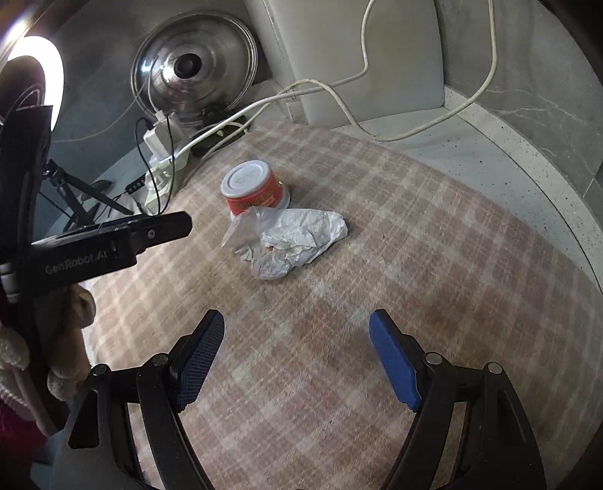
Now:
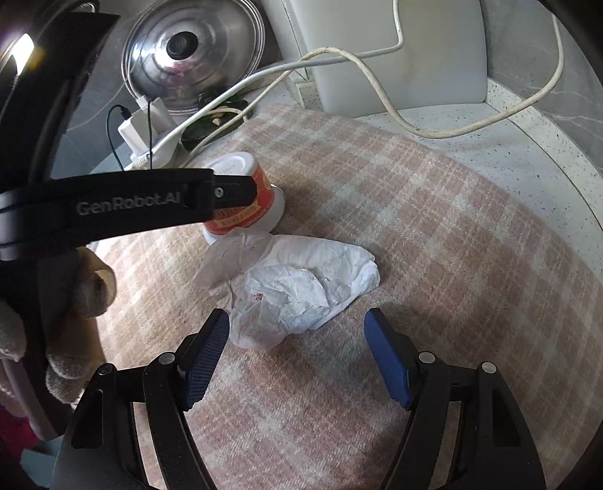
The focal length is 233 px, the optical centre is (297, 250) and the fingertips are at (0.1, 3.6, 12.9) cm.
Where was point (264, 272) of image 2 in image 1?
[274, 231]
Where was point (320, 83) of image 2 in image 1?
[304, 103]
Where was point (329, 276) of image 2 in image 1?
[316, 230]
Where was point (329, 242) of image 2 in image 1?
[314, 211]
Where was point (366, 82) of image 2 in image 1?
[337, 104]
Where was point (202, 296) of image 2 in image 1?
[228, 255]
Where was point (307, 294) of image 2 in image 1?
[302, 241]
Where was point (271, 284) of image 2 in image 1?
[279, 238]
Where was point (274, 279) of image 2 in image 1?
[280, 235]
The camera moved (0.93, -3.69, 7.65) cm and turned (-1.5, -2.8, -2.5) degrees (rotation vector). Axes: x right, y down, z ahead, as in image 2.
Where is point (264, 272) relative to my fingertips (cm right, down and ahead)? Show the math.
In image 1: (274, 231)
Lens distortion: small
Without the rotation = (274, 231) rotated by (1.5, 2.8, 2.5) degrees = (286, 224)
Parallax in y = 224 − 272 = -48 px
Pixels from centre = 224 − 250 = -26 px
Depth = (focal length × move down − pixels from centre × move ahead) ÷ parallax = (233 × (-3.69) − (-26) × 7.65) ÷ (-48) = (-859.77 − (-198.9)) ÷ (-48) = -660.87 ÷ (-48) = 13.8 cm
Right of the camera = (x − centre x) × depth ÷ focal length = (264 − 297) × 13.8 ÷ 233 = -2.0 cm
Down from the camera = (y − centre y) × depth ÷ focal length = (272 − 250) × 13.8 ÷ 233 = 1.3 cm
From the fingertips = (right, down, depth) − fingertips = (-2.0, 1.3, 13.8) − (0.1, 3.6, 12.9) = (-2.1, -2.3, 0.9) cm
Would closing now pinch that exact spot? no
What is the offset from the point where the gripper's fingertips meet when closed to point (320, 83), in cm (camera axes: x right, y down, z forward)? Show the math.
In image 1: (304, 103)
Lens distortion: too large to triangulate
Estimated depth ≈ 20.7 cm
Right of the camera ≈ 2.5 cm
Down from the camera ≈ -18.4 cm
From the fingertips = (right, down, depth) − fingertips = (2.5, -18.4, 20.7) − (0.1, 3.6, 12.9) = (2.4, -22.0, 7.8) cm
Would closing now pinch that exact spot? no
